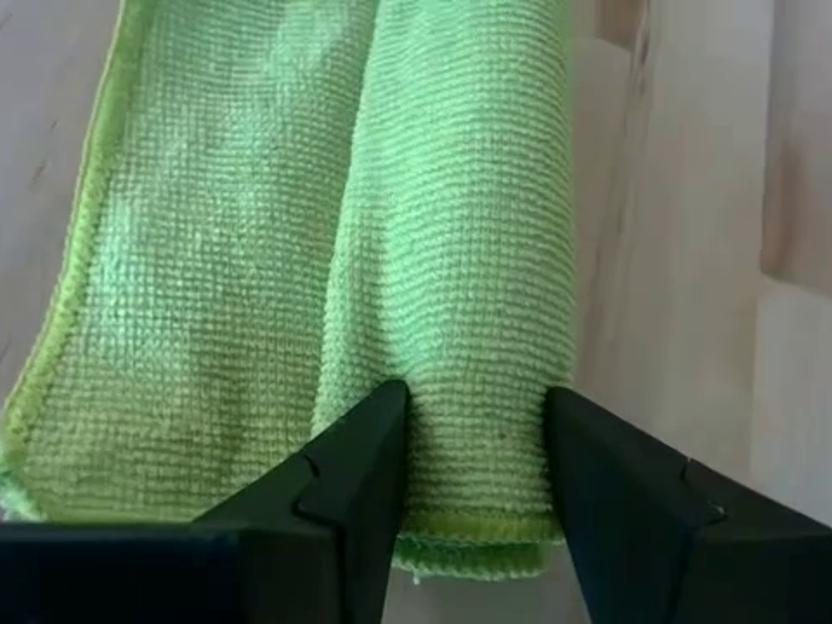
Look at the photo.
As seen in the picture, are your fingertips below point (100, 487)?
no
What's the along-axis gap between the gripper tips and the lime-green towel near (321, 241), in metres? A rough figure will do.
about 0.02 metres
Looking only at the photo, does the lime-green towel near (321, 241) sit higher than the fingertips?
yes
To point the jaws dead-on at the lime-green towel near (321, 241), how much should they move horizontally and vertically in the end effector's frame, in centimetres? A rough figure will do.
3 centimetres to the left and 3 centimetres up
